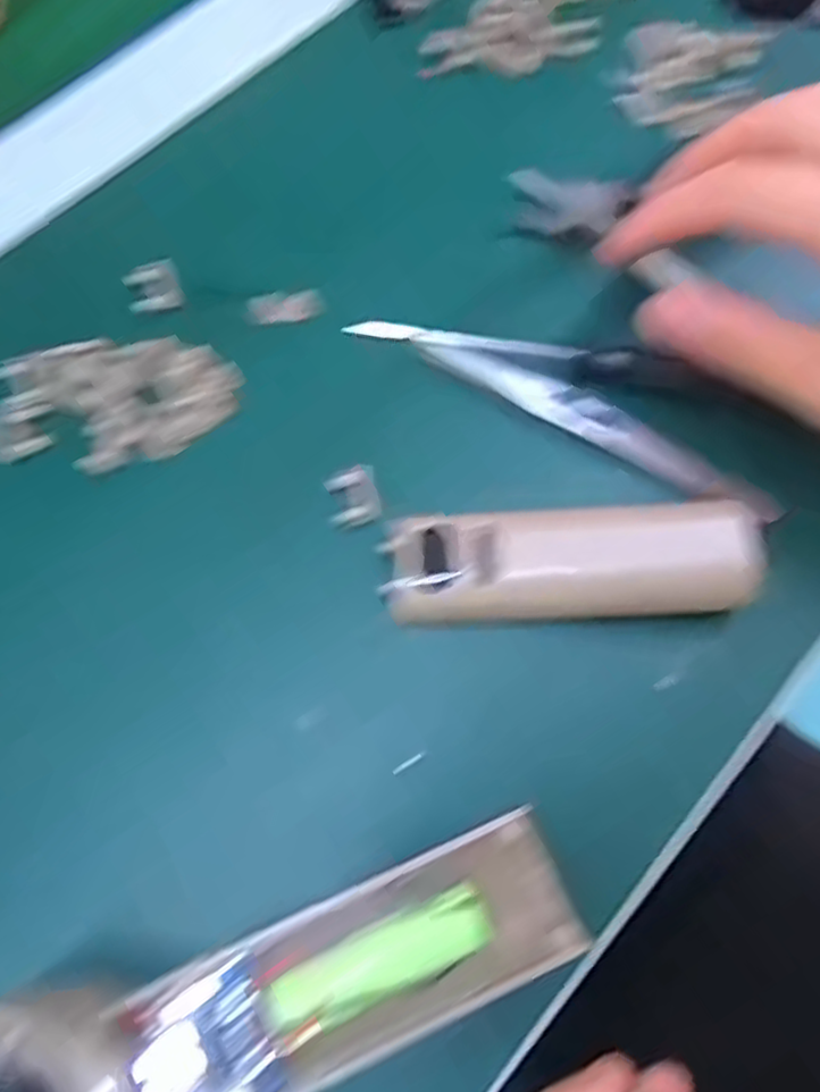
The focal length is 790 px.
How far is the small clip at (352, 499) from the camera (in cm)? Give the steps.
Edge pixels: (348, 468), (360, 527)
True span ≈ 1.9 cm
Span in the image = √((360 - 348)² + (527 - 468)²) = 60 px
Distance = focal length · true span / span in the image = 790 · 1.9 / 60 = 25.0 cm
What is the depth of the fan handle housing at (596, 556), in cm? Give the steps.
Edge pixels: (392, 575), (765, 554)
True span ≈ 11.0 cm
Span in the image = √((765 - 392)² + (575 - 554)²) = 374 px
Distance = focal length · true span / span in the image = 790 · 11.0 / 374 = 23.2 cm
